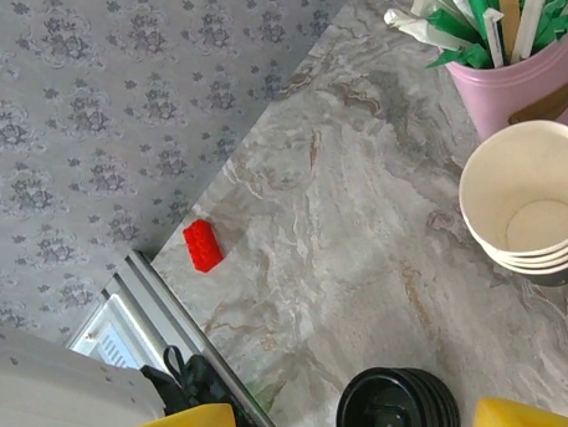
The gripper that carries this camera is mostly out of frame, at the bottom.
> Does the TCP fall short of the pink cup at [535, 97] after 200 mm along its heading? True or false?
true
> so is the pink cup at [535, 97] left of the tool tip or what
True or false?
false
